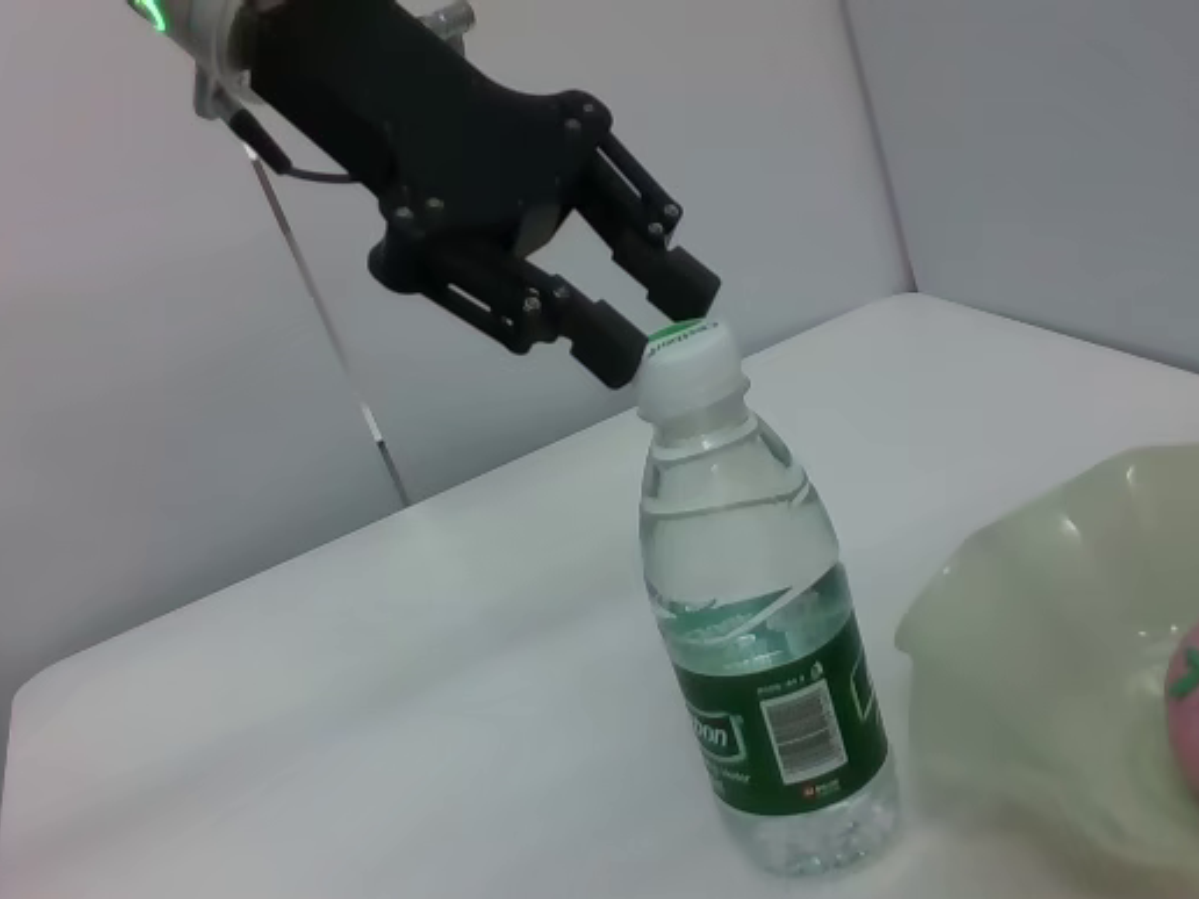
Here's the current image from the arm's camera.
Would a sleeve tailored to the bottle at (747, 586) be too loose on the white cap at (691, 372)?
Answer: Yes.
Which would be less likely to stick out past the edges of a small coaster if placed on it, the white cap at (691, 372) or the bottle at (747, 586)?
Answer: The white cap.
